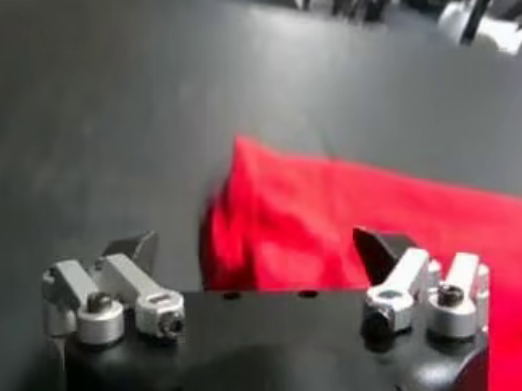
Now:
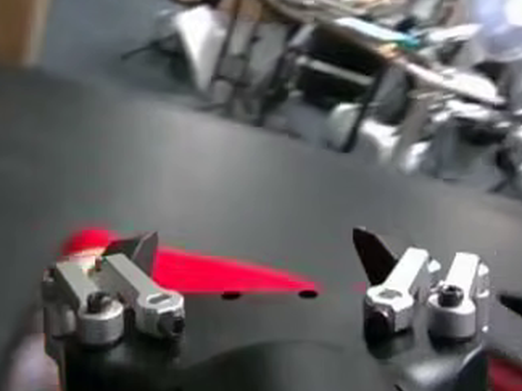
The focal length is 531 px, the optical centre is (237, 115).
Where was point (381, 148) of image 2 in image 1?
[497, 49]
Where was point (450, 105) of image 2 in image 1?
out of view
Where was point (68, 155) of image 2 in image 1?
[248, 74]
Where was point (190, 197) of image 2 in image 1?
[378, 106]
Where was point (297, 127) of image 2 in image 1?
[402, 34]
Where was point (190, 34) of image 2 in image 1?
out of view
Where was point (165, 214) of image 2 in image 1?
[361, 126]
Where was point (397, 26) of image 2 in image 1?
out of view
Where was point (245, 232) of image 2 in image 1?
[444, 138]
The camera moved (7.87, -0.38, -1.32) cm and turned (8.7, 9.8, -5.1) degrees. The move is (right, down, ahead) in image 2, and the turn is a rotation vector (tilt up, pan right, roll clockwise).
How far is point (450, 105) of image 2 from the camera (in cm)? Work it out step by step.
Match in image 1: out of view, so can't triangulate
Depth by eye ~ 207.9 cm
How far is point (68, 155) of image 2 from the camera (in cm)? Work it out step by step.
Match in image 1: (248, 74)
Lens distortion: small
Corrected for the turn = (248, 74) rotated by (-8.7, -9.8, 5.1) degrees = (157, 152)
Parallax in x = 157 - 68 = 89 px
Pixels from centre = 157 - 237 = -80 px
Depth = (focal length * move right - pixels from centre * move ahead) / parallax = (531 * 7.87 - (-80) * (-1.32)) / 89 = (4178.97 - 105.6) / 89 = 4073.37 / 89 = 45.8 cm
